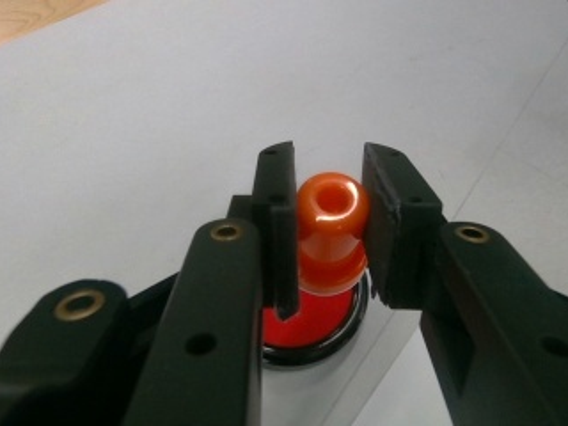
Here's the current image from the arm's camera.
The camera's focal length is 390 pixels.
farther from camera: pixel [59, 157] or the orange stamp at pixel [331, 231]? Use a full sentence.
Of pixel [59, 157] and the orange stamp at pixel [331, 231], the one with the larger depth is pixel [59, 157].
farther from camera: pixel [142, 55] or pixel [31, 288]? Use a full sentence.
Of pixel [142, 55] and pixel [31, 288], the one farther from the camera is pixel [142, 55].
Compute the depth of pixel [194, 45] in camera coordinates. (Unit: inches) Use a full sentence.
The distance between the lens and pixel [194, 45] is 10.9 inches.
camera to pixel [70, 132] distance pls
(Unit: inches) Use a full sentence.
Relative to the camera, pixel [70, 132] sits at a depth of 8.7 inches.
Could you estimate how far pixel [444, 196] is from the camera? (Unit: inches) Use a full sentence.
From the lens, pixel [444, 196] is about 8.3 inches away.
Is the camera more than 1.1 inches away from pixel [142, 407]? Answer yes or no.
yes
